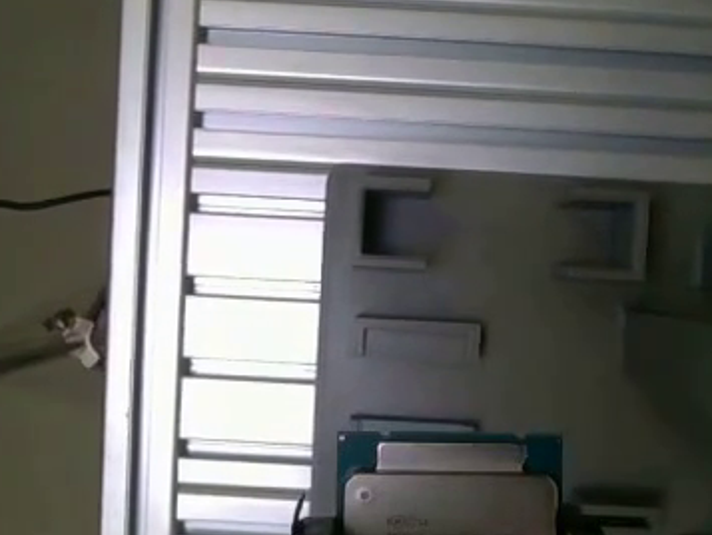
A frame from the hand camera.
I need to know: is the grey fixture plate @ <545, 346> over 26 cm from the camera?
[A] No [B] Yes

B

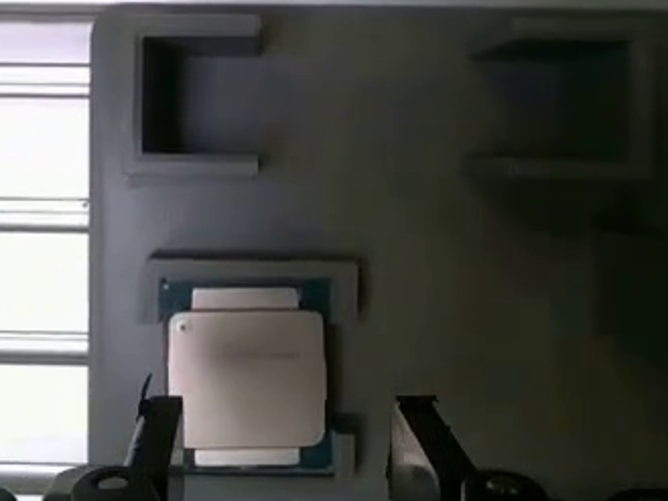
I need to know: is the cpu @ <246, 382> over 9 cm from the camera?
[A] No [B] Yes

B

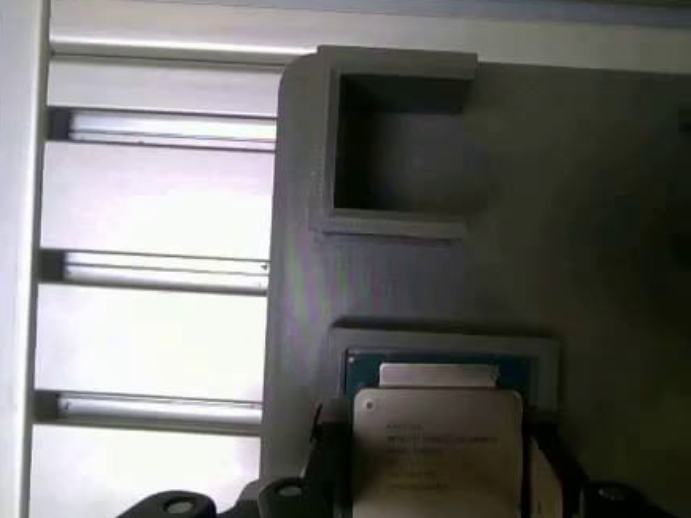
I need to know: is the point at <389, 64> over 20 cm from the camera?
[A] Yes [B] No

B

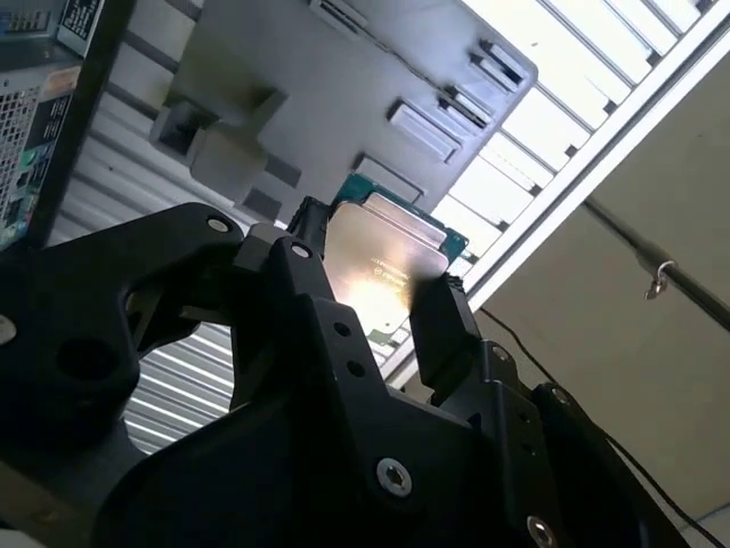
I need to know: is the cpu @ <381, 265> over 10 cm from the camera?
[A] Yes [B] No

A

